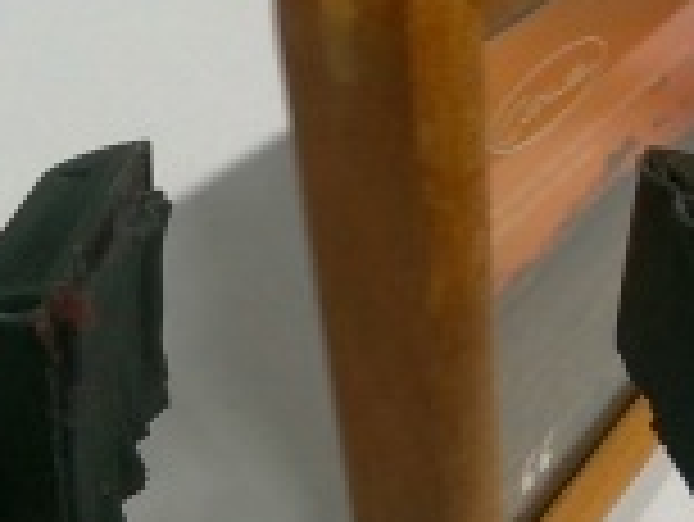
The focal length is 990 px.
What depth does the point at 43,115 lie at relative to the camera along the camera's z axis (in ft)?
0.757

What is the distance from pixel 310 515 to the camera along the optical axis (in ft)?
0.605

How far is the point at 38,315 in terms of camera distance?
7.1 centimetres

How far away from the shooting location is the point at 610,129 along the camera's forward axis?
15.0 cm

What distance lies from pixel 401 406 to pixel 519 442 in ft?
0.111

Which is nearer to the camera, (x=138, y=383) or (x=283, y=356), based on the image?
(x=138, y=383)

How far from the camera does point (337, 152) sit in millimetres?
104

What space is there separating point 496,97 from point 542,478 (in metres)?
0.074

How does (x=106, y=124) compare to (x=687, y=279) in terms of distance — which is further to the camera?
(x=106, y=124)

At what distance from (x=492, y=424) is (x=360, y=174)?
2.09 inches

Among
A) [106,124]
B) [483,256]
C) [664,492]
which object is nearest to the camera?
[483,256]

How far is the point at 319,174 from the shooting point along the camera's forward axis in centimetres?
10.9

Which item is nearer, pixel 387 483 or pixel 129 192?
pixel 129 192

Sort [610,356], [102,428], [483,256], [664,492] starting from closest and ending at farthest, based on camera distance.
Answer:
[102,428]
[483,256]
[610,356]
[664,492]

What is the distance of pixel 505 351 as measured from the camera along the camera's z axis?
0.480 ft

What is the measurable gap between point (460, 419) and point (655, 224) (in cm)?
5.0

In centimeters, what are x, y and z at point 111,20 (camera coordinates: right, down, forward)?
(-6.3, -6.4, 25.7)

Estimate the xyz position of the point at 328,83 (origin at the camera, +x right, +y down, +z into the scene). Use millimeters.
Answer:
(-2, -18, 99)

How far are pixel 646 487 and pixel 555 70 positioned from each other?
104 millimetres

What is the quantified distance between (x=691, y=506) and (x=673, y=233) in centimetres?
12.8

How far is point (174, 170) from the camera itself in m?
0.229

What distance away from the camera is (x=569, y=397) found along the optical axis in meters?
0.168

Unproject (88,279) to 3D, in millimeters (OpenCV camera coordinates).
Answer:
(-20, 1, 77)
